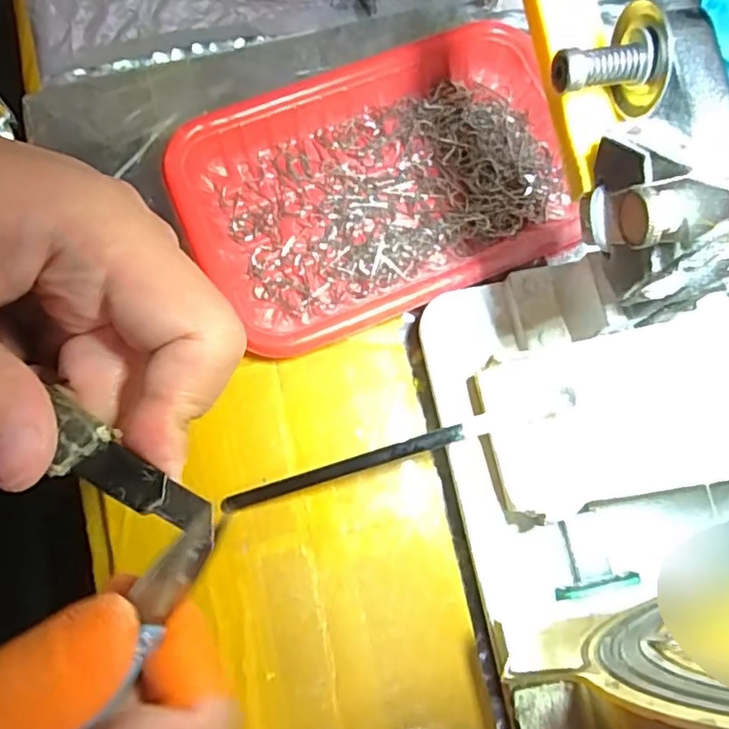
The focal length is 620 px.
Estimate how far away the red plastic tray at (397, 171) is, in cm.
25.7
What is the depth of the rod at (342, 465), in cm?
22.0
